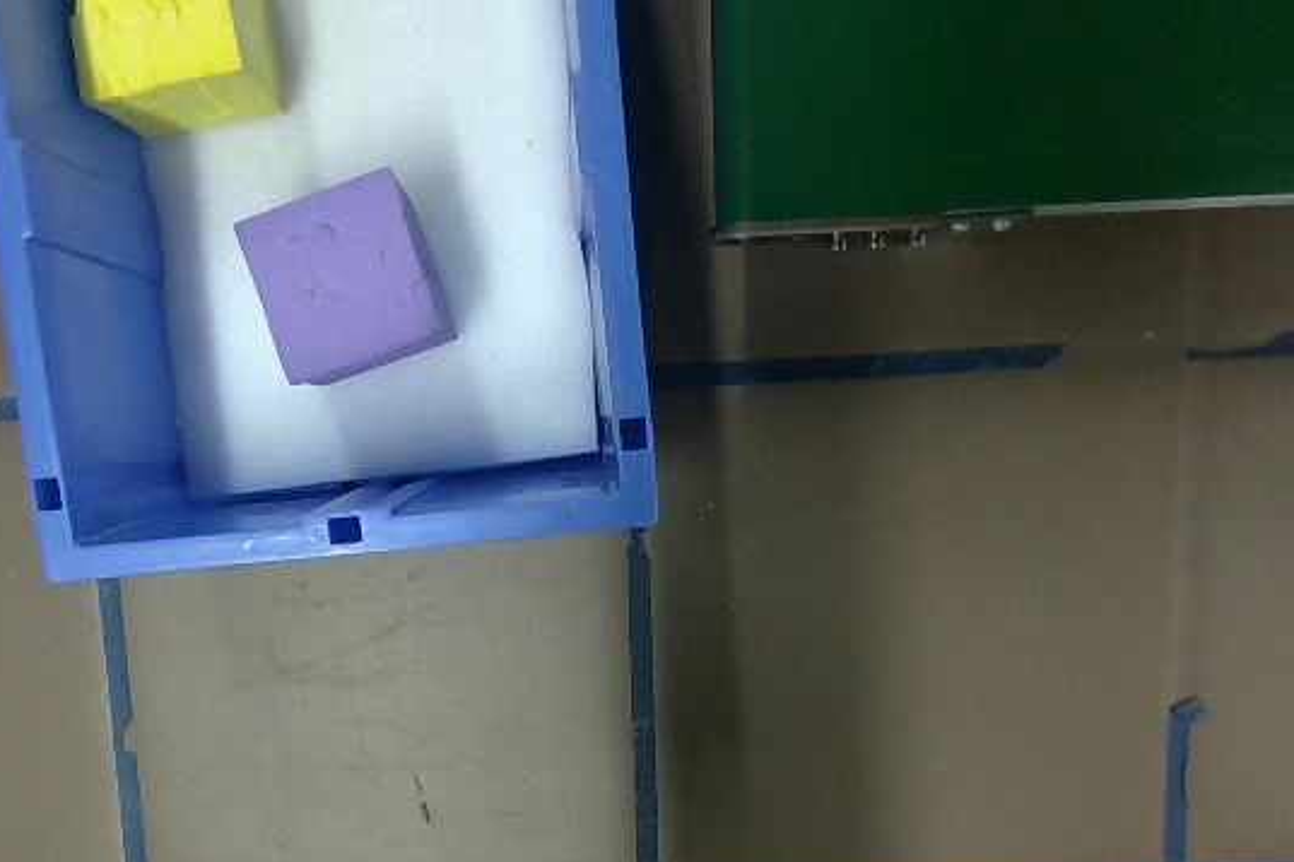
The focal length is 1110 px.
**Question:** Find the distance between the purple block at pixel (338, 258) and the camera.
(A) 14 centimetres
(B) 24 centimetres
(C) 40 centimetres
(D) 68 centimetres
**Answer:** C

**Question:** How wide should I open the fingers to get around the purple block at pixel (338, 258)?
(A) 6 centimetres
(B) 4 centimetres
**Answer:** A

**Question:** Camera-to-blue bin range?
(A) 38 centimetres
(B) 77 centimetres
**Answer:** A

